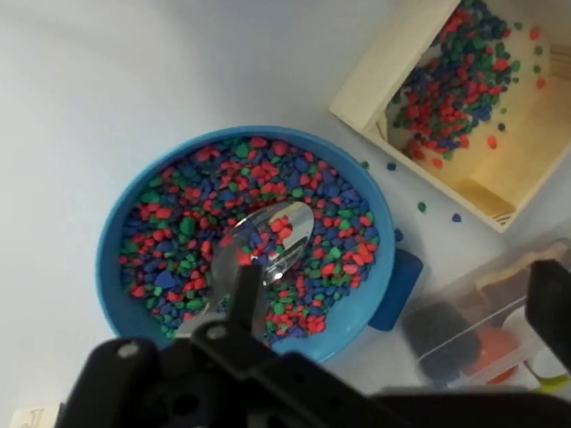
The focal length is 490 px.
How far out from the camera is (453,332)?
0.367 m

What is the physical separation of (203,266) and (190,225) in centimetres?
3.3

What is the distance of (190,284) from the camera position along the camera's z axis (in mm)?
316

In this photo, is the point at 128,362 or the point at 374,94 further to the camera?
the point at 374,94

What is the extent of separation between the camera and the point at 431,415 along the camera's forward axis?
8.8cm

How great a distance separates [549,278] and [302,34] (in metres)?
0.218

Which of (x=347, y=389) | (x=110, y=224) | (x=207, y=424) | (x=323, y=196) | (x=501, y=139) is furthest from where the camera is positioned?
(x=501, y=139)

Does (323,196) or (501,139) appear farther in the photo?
(501,139)

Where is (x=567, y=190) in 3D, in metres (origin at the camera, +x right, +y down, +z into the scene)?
(0.237, -0.020, 0.406)

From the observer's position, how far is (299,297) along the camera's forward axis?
0.338 metres

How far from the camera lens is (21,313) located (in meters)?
0.342

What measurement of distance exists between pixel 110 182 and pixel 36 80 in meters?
0.070

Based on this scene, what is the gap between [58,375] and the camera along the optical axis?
1.216 feet

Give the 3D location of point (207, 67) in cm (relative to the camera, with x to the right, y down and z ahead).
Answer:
(-4.7, -8.8, 30.1)

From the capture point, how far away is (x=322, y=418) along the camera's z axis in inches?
3.17

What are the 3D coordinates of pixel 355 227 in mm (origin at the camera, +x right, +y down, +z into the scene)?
(45, 9, 316)

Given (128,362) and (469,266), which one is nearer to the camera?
(128,362)

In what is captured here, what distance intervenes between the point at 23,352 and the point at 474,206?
1.068ft

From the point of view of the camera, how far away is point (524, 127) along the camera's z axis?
14.18 inches

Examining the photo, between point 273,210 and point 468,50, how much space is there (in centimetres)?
17.3

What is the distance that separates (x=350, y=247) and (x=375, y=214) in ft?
0.101

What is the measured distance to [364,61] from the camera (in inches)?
12.41

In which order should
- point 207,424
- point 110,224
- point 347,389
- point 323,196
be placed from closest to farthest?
point 347,389, point 207,424, point 110,224, point 323,196
